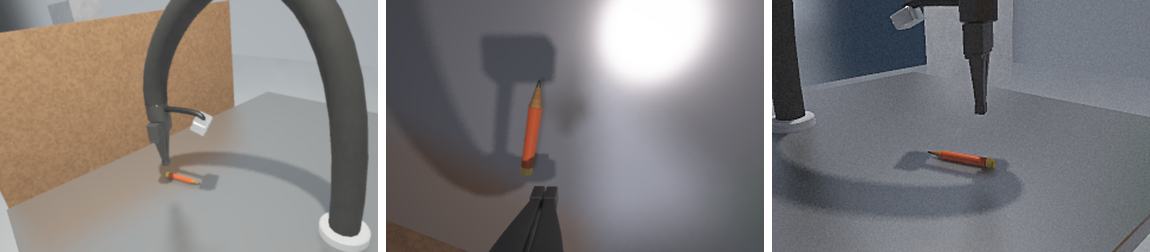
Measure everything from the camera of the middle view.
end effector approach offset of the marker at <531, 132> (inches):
2.3
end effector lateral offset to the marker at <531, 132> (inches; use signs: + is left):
+1.0
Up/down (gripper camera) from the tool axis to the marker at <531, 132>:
up
